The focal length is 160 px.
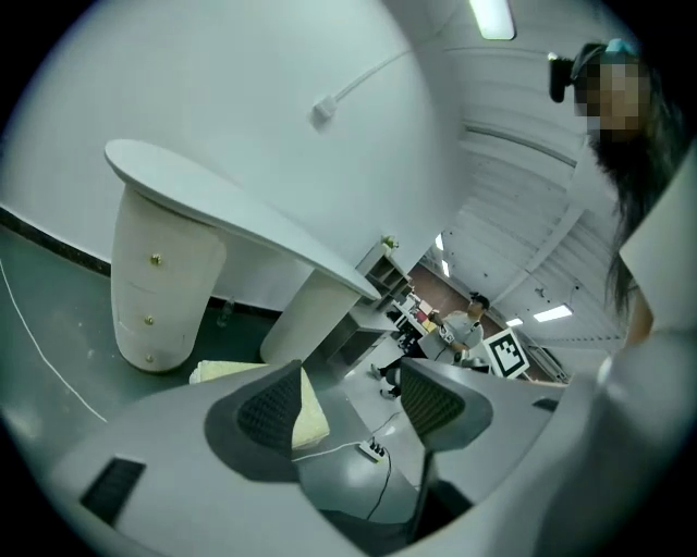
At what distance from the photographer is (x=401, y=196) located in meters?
1.280

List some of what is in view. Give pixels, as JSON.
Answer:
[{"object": "stool", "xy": [235, 372]}]

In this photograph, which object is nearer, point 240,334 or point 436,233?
point 240,334

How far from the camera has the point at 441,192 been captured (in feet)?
5.104

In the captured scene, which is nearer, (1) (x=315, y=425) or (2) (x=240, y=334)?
(1) (x=315, y=425)

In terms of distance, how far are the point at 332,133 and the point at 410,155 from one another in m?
0.683

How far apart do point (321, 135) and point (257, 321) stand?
4.216 feet

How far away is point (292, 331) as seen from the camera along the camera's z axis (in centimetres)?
82.5

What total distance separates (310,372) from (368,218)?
1.255m

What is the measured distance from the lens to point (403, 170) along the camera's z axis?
1.128 m

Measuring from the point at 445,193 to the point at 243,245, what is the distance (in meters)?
2.041

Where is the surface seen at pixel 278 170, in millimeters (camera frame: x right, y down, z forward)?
(-363, -551, 710)

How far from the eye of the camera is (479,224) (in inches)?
89.77

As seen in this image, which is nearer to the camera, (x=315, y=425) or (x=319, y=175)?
(x=315, y=425)

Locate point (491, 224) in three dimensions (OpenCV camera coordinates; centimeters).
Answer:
(225.2, -84.9, 205.9)

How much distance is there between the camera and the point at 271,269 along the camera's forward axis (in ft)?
3.329

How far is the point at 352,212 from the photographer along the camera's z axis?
1.123m

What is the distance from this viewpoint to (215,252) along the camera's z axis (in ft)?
1.264
